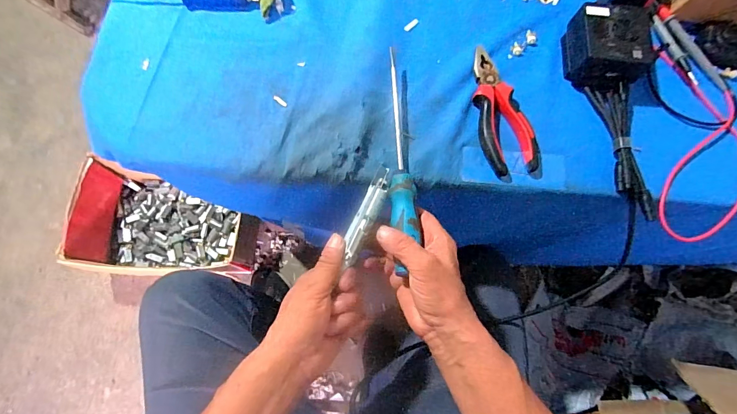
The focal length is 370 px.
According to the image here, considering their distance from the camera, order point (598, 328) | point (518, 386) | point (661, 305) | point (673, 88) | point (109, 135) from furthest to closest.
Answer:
point (598, 328)
point (661, 305)
point (673, 88)
point (109, 135)
point (518, 386)

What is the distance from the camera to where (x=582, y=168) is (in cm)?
41.0

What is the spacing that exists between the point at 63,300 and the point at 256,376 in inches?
37.81

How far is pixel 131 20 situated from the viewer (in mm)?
432

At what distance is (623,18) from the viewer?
16.43 inches

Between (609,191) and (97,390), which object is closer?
(609,191)

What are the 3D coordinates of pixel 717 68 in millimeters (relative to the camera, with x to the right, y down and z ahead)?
(427, -168, 455)

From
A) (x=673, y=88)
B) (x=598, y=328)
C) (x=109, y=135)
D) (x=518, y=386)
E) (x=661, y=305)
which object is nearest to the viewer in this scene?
(x=518, y=386)

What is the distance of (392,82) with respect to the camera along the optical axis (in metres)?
0.41

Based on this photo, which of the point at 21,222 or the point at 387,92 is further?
the point at 21,222

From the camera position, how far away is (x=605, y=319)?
35.12 inches

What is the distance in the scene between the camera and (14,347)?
2.946ft

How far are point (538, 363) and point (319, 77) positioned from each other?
825mm

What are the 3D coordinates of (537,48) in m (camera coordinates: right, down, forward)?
(0.208, -0.194, 0.457)

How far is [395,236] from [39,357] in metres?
1.07

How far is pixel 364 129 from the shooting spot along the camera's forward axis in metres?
0.40

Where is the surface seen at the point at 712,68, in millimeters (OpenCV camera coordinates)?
(418, -168, 453)

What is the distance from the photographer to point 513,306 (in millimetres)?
531

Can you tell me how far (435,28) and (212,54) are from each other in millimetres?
269

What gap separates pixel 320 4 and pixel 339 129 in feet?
0.59

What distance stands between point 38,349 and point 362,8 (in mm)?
1106

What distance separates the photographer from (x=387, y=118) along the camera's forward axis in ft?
1.32
